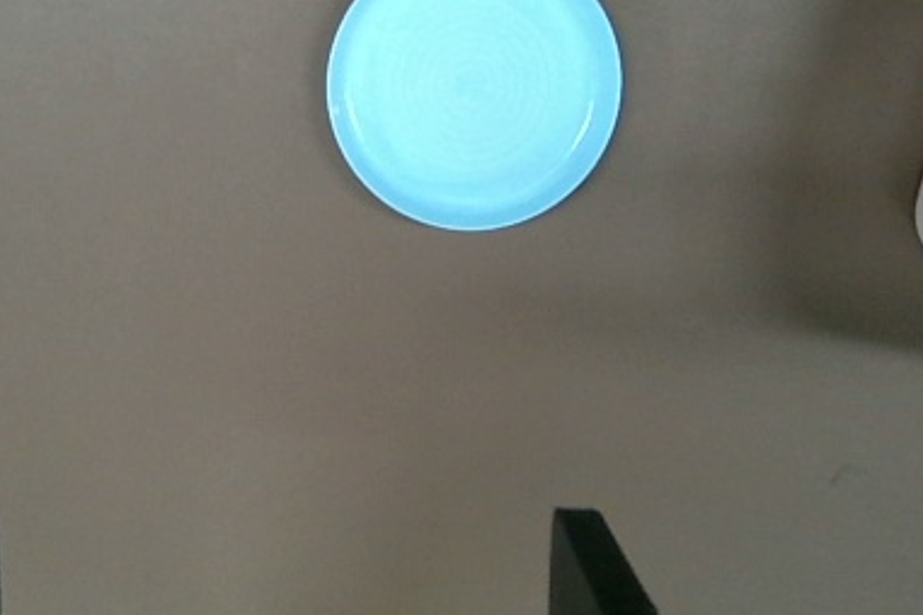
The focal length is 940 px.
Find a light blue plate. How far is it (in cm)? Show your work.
Position in the image: (473, 88)
Edges: (328, 83), (621, 83)
Size in the image = 621 - 328 = 293 px
Actual size ~ 18.5 cm
Distance = focal length * actual size / size in the image = 940 * 18.5 / 293 = 59.4 cm
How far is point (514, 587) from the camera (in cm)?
67.4
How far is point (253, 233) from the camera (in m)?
0.64
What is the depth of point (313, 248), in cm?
64.0
